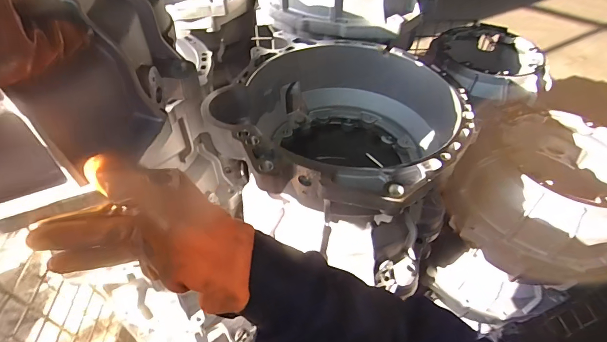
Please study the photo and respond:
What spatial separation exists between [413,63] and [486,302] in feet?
1.808

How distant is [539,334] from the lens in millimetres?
983

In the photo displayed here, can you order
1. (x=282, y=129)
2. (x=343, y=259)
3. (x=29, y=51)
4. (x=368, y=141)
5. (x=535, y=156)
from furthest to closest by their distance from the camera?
(x=535, y=156) > (x=368, y=141) > (x=282, y=129) > (x=343, y=259) > (x=29, y=51)

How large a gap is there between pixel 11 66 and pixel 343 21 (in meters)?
0.483

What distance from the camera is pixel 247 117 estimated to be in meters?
0.509

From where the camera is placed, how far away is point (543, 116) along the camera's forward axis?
2.135ft

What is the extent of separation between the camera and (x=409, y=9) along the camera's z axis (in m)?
0.613

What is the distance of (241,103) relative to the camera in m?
0.491

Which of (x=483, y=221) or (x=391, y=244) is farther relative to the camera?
(x=483, y=221)

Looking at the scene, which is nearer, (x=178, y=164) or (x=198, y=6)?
(x=178, y=164)

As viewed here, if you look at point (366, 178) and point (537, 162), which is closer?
point (366, 178)

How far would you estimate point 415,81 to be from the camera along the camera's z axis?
54.5 centimetres

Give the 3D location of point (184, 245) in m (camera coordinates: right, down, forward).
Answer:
(-0.083, 0.052, 0.243)

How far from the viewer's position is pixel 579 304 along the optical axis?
835 millimetres

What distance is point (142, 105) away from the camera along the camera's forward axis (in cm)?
30.8

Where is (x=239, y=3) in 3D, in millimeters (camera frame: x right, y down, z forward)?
(-118, -311, 651)

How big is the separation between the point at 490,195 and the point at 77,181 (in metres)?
0.571

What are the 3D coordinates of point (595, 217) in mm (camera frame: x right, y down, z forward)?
(430, 69, 493)

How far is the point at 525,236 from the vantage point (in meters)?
0.548

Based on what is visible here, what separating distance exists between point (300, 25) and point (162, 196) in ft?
1.464

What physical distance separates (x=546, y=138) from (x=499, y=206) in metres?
0.313

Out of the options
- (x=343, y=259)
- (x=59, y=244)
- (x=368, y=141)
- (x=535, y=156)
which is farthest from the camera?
(x=535, y=156)

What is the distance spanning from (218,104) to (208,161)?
170mm
